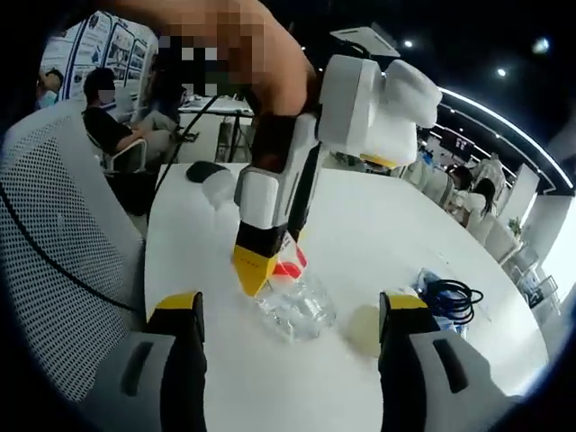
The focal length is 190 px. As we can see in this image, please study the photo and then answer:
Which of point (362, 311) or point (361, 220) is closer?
point (362, 311)

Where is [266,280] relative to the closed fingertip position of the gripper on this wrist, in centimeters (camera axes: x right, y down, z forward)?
(-2.9, -0.4, 0.8)

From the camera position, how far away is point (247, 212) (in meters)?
0.10

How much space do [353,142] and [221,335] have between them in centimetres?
19.1

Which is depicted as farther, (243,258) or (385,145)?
(243,258)

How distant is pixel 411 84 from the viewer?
0.219 ft

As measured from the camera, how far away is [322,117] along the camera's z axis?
0.09m

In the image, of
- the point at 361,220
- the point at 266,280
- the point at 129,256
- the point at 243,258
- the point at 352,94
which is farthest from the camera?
the point at 361,220

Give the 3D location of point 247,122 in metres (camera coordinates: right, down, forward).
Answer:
(-0.408, -0.842, 1.626)

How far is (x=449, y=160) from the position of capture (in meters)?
2.22

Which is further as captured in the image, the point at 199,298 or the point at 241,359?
the point at 241,359

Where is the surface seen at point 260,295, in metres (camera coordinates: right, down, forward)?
(-0.023, 0.066, 0.138)

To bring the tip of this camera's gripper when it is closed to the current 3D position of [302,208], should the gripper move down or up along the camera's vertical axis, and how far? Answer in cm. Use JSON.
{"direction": "up", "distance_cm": 5.9}

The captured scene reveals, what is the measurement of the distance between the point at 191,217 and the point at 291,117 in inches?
9.57

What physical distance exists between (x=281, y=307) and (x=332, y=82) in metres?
0.16

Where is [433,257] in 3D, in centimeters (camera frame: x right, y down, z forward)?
(35.3, 11.4, 36.1)

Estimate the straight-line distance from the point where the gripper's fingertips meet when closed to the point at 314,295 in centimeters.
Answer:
2.5

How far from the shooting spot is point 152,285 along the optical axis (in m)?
0.16

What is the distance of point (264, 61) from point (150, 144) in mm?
1500

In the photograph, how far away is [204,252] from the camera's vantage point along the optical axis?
22.4 cm

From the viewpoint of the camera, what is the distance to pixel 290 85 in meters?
0.09

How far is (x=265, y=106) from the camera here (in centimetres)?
9.6

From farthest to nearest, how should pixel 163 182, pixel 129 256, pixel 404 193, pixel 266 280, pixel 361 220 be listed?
1. pixel 404 193
2. pixel 361 220
3. pixel 163 182
4. pixel 129 256
5. pixel 266 280

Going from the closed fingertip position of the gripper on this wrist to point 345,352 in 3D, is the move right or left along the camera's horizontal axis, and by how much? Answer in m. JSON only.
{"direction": "right", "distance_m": 0.047}

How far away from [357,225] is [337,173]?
31.6 cm

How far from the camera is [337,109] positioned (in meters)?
0.09
